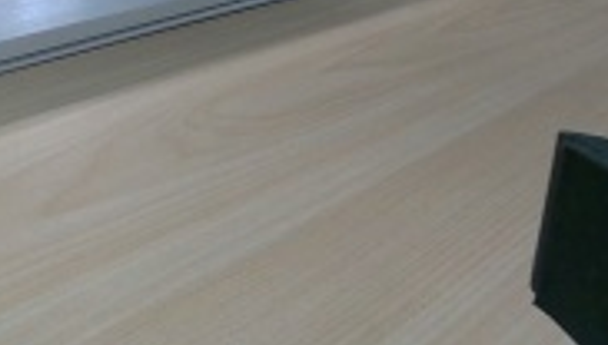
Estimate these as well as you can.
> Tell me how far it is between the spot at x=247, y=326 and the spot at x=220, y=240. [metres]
0.035
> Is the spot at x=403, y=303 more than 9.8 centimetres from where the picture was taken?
yes
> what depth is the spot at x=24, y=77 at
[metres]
0.292
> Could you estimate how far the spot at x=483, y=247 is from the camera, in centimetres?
23.3
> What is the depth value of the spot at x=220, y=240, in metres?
0.218
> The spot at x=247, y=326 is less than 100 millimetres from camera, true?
no
